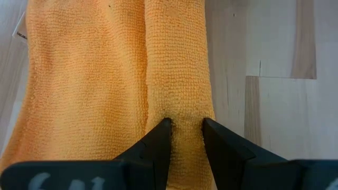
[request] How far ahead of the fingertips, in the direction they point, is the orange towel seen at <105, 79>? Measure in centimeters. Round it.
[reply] 3 cm
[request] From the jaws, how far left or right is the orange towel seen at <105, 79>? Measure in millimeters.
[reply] left: 59 mm
